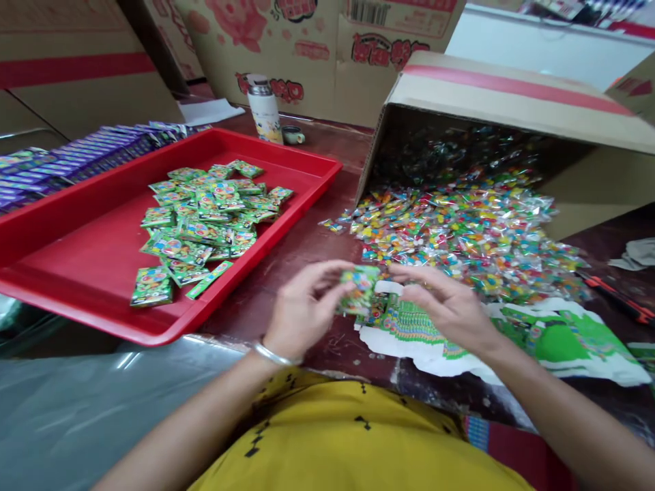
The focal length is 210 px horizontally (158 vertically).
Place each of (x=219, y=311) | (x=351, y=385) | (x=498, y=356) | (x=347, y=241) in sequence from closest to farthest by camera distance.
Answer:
(x=498, y=356) → (x=351, y=385) → (x=219, y=311) → (x=347, y=241)

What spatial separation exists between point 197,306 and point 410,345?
0.31 meters

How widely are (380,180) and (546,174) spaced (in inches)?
13.97

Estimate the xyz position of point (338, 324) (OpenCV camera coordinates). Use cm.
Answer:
(2.1, 17.6, 36.2)

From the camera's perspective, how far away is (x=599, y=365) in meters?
0.29

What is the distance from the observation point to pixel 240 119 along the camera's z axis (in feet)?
2.57

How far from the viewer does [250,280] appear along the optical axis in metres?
0.41

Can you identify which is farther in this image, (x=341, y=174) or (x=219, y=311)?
(x=341, y=174)

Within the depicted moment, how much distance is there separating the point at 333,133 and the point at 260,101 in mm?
290

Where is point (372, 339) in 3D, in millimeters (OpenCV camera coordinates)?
(73, 199, 337)

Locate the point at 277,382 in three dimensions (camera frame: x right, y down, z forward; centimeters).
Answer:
(-7.6, 28.7, 35.4)

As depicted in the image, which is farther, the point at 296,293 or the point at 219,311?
the point at 219,311

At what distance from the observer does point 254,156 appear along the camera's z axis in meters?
0.62

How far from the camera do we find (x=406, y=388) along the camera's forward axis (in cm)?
30.2

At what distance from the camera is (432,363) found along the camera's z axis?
0.30m

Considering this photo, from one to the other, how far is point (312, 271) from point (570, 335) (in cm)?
45.7

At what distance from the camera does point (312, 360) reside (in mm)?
330

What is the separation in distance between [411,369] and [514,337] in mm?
185

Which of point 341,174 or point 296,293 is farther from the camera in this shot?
point 341,174

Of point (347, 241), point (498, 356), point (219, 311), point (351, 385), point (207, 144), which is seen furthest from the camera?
point (207, 144)

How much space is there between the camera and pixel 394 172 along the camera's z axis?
1.890ft

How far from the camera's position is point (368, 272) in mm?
266

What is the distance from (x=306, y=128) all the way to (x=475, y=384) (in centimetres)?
100.2
